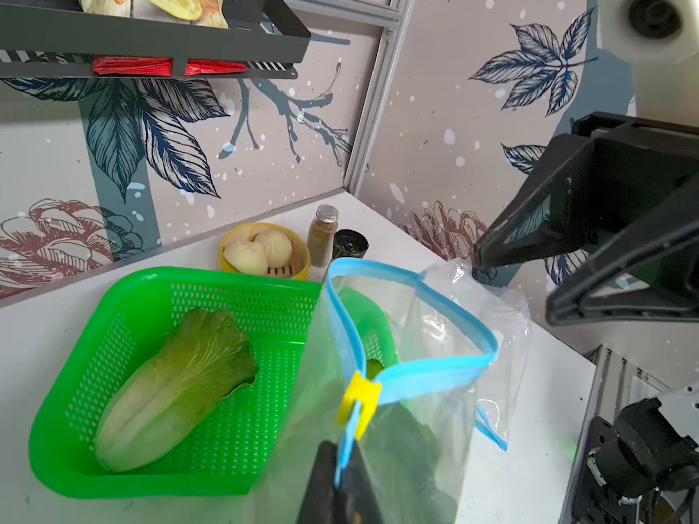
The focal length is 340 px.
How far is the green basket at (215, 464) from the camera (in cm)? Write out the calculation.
True span ≈ 26.3 cm
Edges: (136, 496), (202, 270)
Span in pixels = √((202 - 136)² + (496 - 270)²) = 235 px
Depth = focal length × true span / span in pixels = 340 × 26.3 / 235 = 38.1 cm
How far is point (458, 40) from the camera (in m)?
0.744
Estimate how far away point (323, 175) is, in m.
0.982
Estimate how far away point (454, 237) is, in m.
0.903
